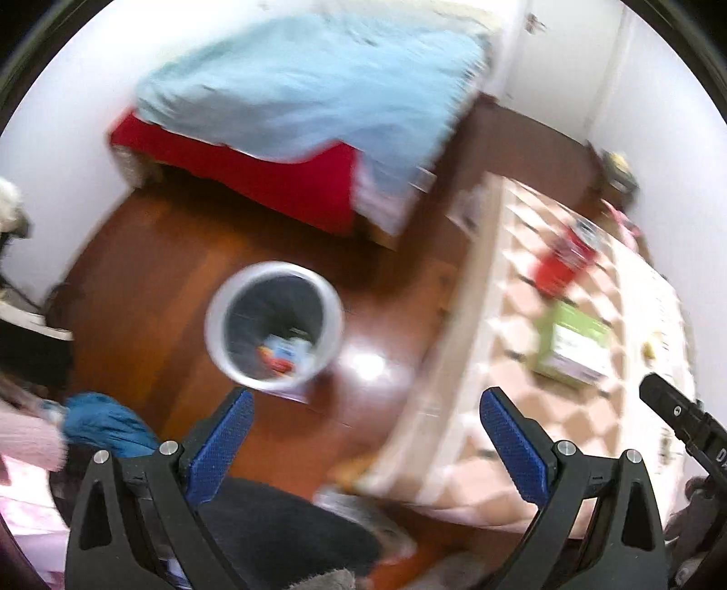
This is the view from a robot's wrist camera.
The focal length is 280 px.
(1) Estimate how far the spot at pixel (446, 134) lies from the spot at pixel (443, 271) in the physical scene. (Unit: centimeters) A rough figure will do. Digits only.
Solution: 47
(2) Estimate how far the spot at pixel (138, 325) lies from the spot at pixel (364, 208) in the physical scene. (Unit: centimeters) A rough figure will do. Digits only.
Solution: 87
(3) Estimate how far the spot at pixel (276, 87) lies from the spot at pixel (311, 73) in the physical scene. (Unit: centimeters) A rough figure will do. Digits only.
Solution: 9
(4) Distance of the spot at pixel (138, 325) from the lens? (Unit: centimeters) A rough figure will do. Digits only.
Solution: 75
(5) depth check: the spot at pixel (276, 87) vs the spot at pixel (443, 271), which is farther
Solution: spot at pixel (443, 271)
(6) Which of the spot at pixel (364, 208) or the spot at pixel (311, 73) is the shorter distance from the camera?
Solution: spot at pixel (311, 73)
